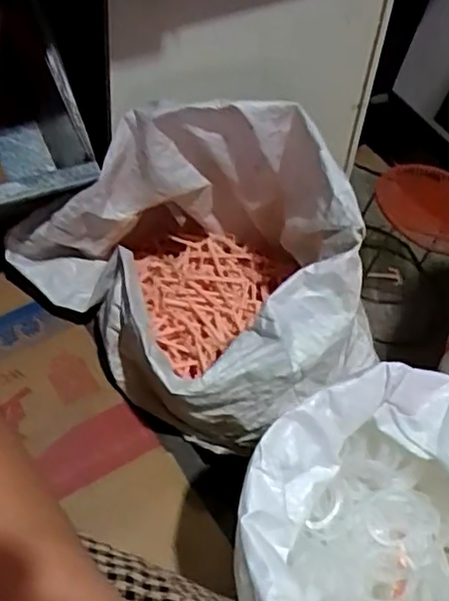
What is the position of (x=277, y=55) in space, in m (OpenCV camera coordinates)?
(0.096, -0.440, 1.224)

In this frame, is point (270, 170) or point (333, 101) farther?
point (333, 101)

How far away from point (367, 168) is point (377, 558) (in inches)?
46.21

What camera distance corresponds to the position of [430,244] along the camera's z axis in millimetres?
1240

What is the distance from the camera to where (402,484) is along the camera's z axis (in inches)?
29.46

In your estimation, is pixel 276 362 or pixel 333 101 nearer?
pixel 276 362

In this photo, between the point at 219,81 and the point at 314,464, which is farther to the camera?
the point at 219,81

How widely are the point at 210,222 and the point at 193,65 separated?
254 mm

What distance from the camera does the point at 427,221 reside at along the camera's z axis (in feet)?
5.394

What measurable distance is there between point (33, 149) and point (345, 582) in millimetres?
798

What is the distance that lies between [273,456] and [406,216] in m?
1.177

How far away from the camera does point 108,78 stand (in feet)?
3.577

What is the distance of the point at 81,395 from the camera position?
0.987 m

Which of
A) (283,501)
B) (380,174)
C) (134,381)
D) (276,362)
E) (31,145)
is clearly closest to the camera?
(283,501)

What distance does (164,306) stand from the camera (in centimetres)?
106.8

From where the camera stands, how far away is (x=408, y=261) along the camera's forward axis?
1495 mm

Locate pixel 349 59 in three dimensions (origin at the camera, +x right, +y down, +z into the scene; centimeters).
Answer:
(23.0, -44.1, 124.7)

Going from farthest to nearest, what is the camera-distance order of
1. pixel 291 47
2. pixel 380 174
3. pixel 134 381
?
pixel 380 174, pixel 291 47, pixel 134 381

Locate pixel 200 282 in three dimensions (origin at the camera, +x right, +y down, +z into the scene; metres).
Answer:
(-0.040, -0.029, 1.087)

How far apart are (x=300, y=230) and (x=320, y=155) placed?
11.5cm

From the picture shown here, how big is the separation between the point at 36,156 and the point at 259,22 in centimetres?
44.1

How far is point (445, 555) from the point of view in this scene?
71.5cm

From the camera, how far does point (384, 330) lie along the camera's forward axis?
134.0 cm
